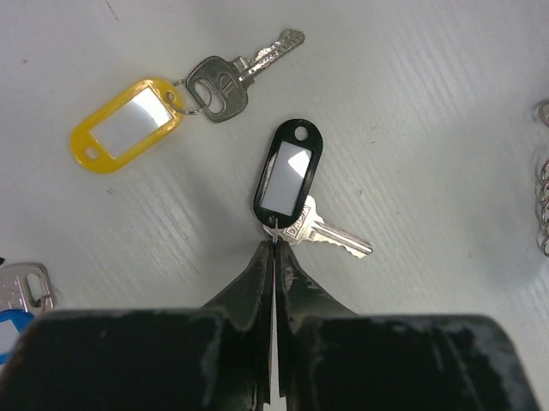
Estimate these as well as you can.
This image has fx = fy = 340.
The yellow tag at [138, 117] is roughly 22 mm across.
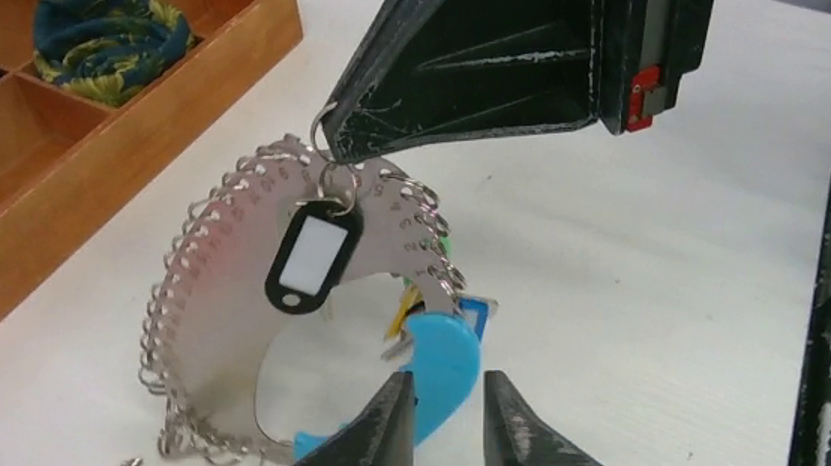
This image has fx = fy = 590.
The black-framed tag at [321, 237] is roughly 22 mm across.
